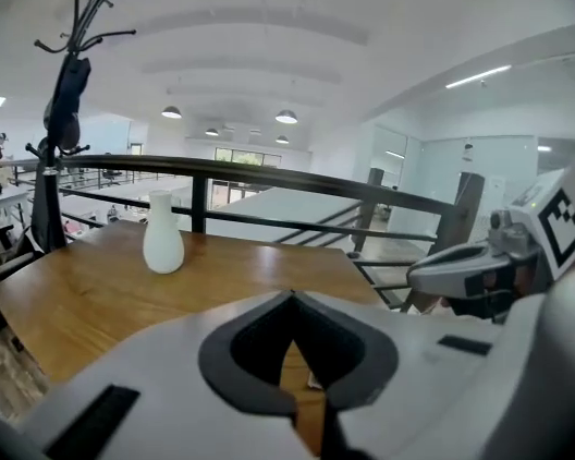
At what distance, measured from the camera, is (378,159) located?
307.6cm

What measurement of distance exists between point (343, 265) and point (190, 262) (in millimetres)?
497

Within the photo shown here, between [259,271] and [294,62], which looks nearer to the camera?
[259,271]

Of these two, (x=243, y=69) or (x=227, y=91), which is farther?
(x=227, y=91)

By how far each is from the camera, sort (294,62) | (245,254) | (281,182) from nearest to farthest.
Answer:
1. (245,254)
2. (281,182)
3. (294,62)

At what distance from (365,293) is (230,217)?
0.595m

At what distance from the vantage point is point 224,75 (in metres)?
3.001

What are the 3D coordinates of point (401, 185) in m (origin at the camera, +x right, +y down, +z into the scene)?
(2.572, -0.937, 3.181)

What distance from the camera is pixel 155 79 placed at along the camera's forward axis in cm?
246.8

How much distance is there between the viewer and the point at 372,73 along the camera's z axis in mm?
1734

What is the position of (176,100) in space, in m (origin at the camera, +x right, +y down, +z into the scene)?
(-3.280, -3.680, 3.381)

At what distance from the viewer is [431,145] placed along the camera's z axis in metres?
2.582

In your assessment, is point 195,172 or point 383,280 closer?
point 195,172

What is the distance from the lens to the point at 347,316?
7.4cm

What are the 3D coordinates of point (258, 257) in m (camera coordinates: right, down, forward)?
(-0.095, 0.093, 0.539)

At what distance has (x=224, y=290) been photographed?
14.64 inches

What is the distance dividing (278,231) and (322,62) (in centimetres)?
361.7

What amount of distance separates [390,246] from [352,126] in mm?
2539

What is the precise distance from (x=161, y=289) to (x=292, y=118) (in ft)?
12.875

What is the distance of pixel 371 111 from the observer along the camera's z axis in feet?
6.525

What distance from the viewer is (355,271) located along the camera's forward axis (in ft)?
1.752

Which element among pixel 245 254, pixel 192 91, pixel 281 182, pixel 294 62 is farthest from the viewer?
pixel 192 91

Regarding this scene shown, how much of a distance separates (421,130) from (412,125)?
0.302 metres
